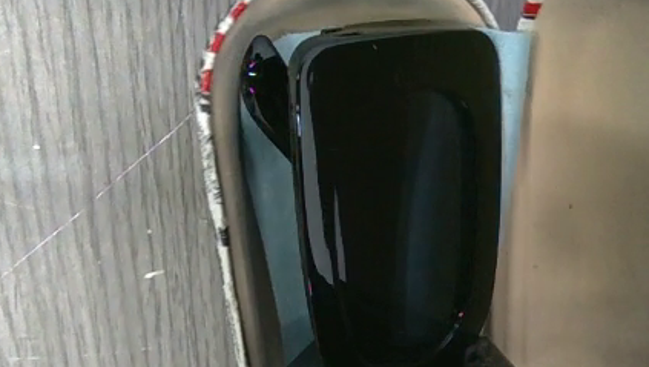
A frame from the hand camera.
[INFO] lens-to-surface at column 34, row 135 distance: 5 inches
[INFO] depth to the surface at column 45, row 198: 5 inches
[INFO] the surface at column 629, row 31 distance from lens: 4 inches
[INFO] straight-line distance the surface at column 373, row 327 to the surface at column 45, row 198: 3 inches
